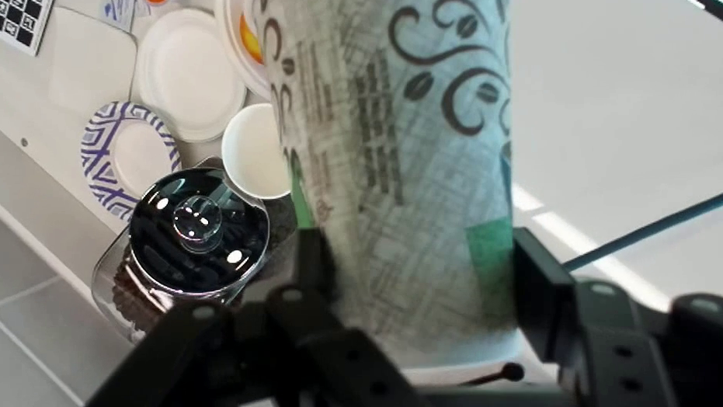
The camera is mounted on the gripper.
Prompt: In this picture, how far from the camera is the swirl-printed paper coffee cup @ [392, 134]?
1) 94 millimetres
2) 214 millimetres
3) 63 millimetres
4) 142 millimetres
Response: 4)

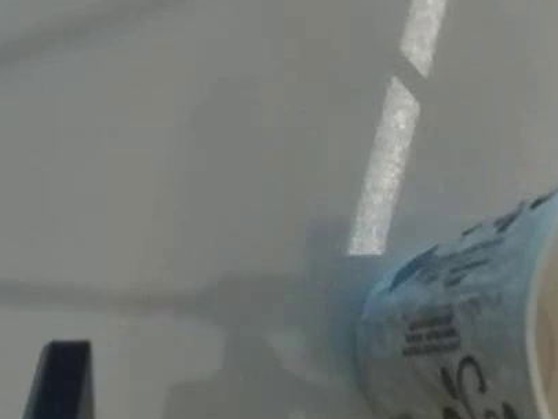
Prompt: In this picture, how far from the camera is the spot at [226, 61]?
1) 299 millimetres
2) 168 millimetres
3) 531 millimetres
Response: 1)

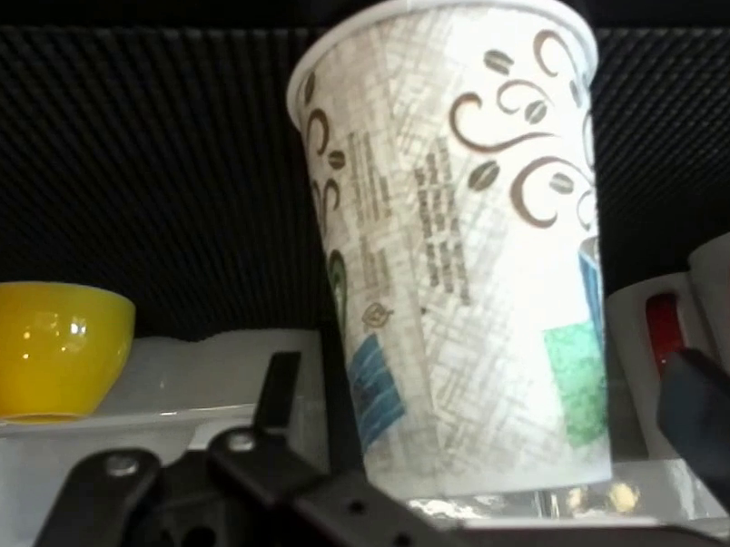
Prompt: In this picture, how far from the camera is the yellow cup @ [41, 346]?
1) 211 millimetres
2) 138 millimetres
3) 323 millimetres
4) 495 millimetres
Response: 3)

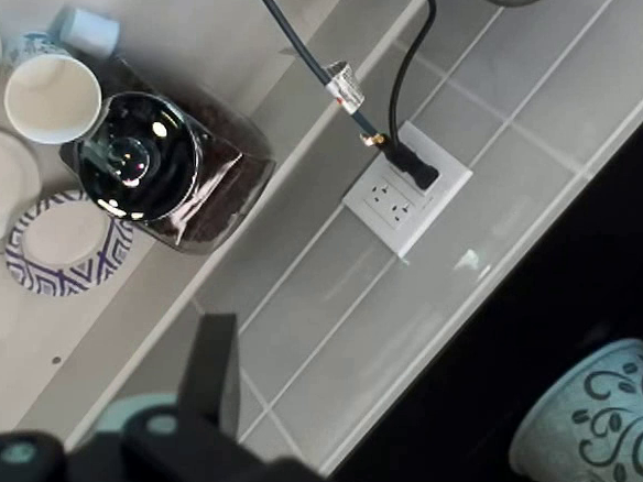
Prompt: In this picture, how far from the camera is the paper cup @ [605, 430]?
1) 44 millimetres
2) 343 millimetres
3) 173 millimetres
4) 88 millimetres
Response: 2)

